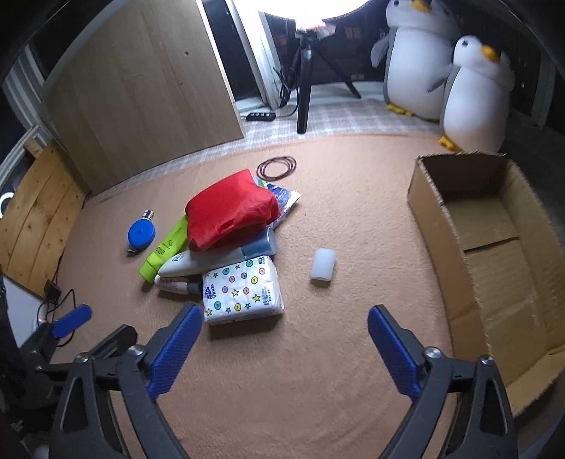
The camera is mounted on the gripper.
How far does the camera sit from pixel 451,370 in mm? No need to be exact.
about 50 mm

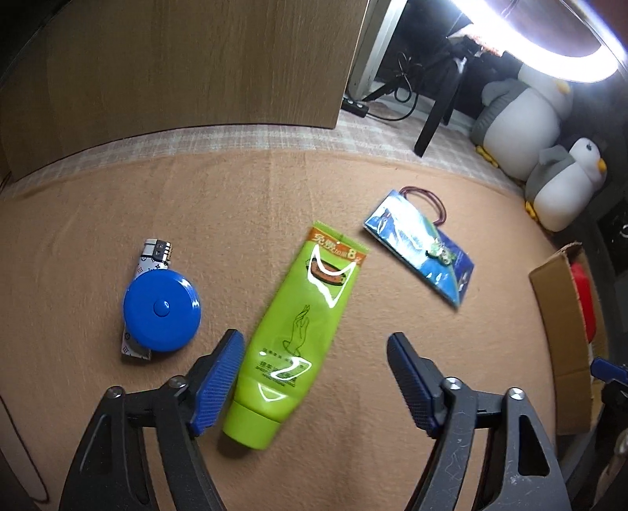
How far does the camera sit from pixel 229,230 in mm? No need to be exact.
about 167 mm

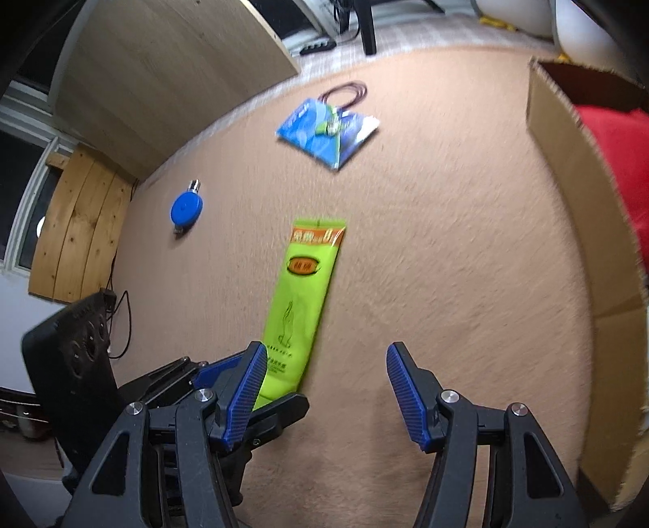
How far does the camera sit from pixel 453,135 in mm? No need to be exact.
about 149 mm

